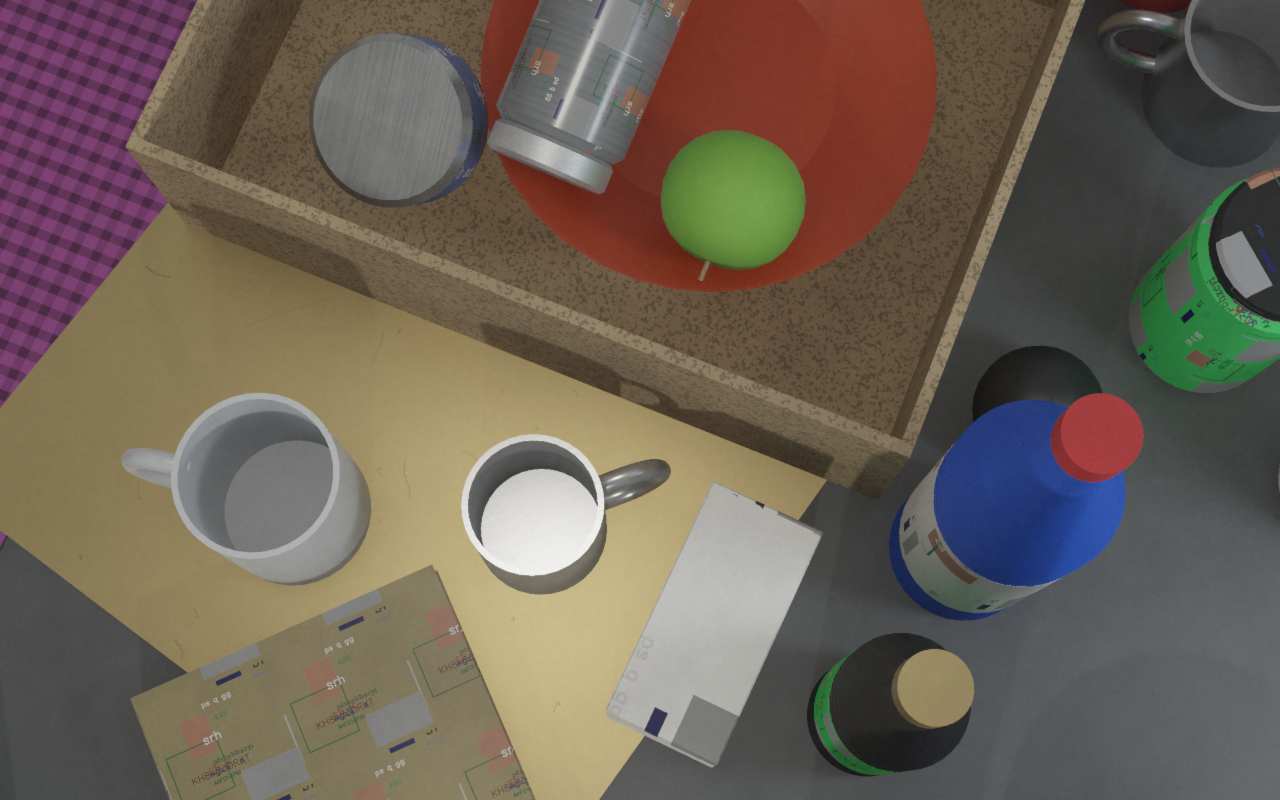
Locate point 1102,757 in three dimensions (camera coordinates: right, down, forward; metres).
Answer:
(0.235, 0.182, 0.945)

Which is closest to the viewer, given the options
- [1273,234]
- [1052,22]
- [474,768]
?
[1273,234]

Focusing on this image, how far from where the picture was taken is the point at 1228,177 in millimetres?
1012

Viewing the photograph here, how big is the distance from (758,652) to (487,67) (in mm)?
323

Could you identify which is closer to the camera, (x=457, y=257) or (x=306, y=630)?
(x=306, y=630)

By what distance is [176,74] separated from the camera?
89.8 cm

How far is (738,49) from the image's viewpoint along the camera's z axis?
96.1 cm

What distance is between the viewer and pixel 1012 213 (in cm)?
100.8

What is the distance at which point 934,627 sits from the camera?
95.9 centimetres

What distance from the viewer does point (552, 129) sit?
87.0 centimetres

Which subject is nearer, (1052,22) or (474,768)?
(474,768)

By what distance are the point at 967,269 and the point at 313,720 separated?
1.276ft

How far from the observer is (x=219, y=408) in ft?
2.874

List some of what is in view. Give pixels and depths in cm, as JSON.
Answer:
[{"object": "mug", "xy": [1185, 92], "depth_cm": 95.9}, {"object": "jar", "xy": [583, 85], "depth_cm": 86.8}]

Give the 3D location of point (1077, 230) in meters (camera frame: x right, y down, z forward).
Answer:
(0.237, -0.092, 1.006)

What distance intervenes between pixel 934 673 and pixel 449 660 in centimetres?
29.4

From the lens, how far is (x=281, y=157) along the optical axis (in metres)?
1.010

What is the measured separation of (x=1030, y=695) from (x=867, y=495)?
131 mm
